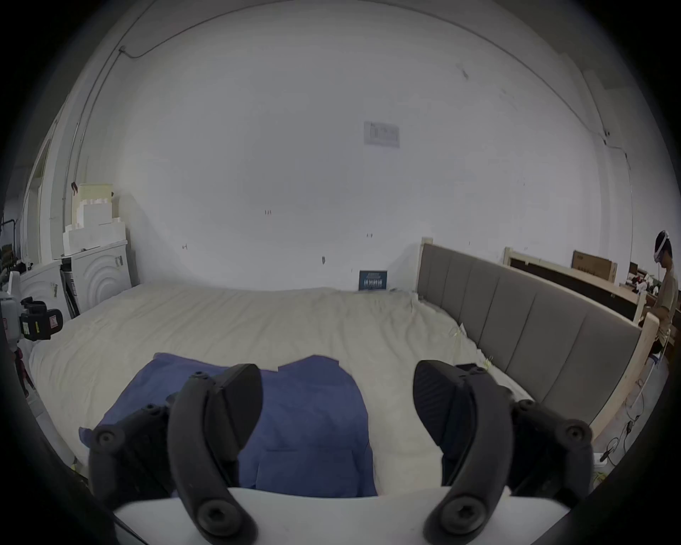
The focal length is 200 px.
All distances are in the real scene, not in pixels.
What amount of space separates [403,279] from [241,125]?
145.2 centimetres

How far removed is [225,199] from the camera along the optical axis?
1069mm

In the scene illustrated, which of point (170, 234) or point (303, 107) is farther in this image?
point (170, 234)

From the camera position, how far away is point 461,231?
1208mm

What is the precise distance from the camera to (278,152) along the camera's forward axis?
1021 millimetres

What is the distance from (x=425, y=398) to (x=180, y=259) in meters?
1.59

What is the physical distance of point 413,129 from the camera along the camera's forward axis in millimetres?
1021

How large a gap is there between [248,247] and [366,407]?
1085 mm

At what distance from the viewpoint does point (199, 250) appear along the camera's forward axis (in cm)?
113.3

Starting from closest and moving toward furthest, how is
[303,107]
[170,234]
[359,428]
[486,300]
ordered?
[359,428] < [486,300] < [303,107] < [170,234]

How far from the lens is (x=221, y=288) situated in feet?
3.73

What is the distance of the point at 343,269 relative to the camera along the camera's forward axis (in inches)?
48.32

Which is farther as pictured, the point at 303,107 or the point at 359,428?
the point at 303,107

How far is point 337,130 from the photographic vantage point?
100.7cm

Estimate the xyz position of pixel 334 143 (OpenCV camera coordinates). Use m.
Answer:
(-0.037, -0.762, 1.031)

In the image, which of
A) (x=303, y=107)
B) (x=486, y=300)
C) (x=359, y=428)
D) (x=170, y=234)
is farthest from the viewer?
(x=170, y=234)

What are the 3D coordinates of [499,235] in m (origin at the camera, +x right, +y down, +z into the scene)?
(1.222, -0.288, 1.228)

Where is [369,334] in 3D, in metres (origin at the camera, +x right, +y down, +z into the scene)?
(0.102, 0.224, 0.708)

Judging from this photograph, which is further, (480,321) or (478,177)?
(478,177)

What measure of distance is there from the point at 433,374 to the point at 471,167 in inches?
60.81

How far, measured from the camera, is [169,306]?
79.0 centimetres

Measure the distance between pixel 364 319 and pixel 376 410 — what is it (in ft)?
1.50

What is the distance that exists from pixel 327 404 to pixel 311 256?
89.9 cm
